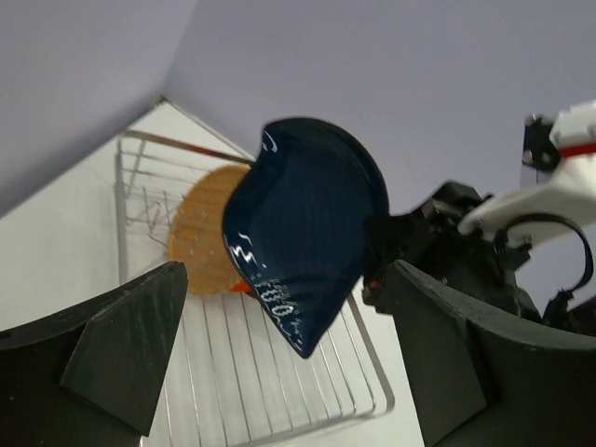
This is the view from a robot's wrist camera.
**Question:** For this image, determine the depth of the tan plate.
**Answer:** 18.9 inches

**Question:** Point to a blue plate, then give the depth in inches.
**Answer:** (307, 233), 13.2 inches

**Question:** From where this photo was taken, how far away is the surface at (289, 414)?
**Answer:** 18.4 inches

